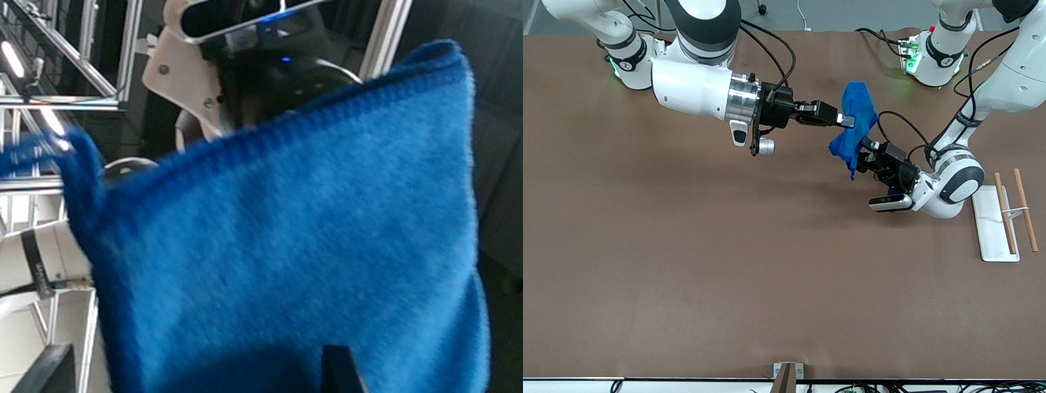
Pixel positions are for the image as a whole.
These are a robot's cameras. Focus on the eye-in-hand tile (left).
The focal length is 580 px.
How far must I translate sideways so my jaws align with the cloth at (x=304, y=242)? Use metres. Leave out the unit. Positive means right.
0.028

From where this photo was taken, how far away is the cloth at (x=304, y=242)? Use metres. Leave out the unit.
0.146

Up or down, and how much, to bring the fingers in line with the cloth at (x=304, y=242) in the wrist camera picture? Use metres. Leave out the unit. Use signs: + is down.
-0.046

